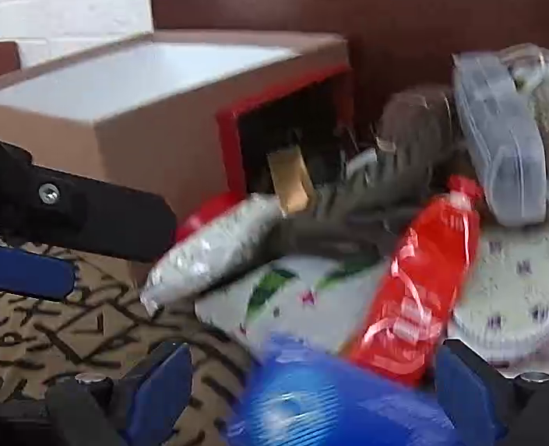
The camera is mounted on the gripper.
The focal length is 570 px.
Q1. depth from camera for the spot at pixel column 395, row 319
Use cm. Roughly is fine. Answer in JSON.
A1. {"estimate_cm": 27}

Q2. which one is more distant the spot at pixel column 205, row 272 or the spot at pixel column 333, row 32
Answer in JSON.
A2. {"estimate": "spot at pixel column 333, row 32"}

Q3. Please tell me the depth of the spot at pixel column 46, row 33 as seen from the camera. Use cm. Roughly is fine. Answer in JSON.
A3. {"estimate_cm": 92}

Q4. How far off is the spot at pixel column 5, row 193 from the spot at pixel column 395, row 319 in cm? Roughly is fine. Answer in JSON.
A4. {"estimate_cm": 19}

